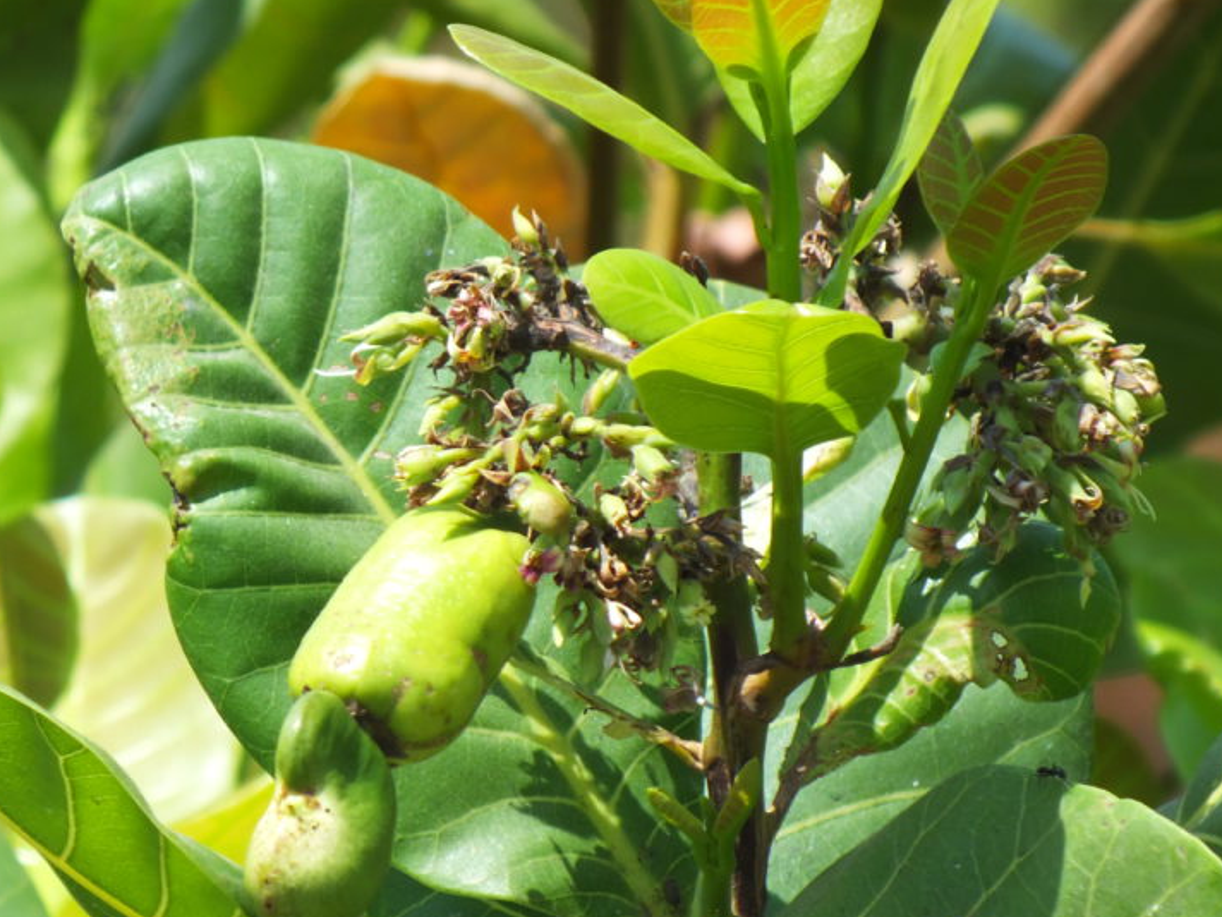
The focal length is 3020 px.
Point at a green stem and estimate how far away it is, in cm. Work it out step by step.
Position in the image: (908, 474)
Opposite edges: (831, 661), (982, 289)
Apparent span = √((982 - 831)² + (661 - 289)²) = 401 px
Real span ≈ 6.7 cm
Distance = focal length · real span / apparent span = 3020 · 6.7 / 401 = 50.5 cm
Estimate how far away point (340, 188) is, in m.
0.588
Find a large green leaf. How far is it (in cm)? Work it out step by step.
Position in the image: (328, 483)
Opposite edges: (160, 157), (570, 916)
Apparent span = √((570 - 160)² + (916 - 157)²) = 863 px
Real span ≈ 16.2 cm
Distance = focal length · real span / apparent span = 3020 · 16.2 / 863 = 56.7 cm
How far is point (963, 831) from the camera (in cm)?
51.5
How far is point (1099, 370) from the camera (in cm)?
50.1
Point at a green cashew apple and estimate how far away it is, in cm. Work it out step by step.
Position in the image: (419, 629)
Opposite edges: (357, 718), (493, 526)
Apparent span = √((493 - 357)² + (718 - 526)²) = 235 px
Real span ≈ 3.7 cm
Distance = focal length · real span / apparent span = 3020 · 3.7 / 235 = 47.5 cm
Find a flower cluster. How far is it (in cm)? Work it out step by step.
Position in the image: (1044, 425)
Opposite edges: (998, 552), (1078, 270)
Apparent span = √((1078 - 998)² + (552 - 270)²) = 293 px
Real span ≈ 4.9 cm
Distance = focal length · real span / apparent span = 3020 · 4.9 / 293 = 50.5 cm
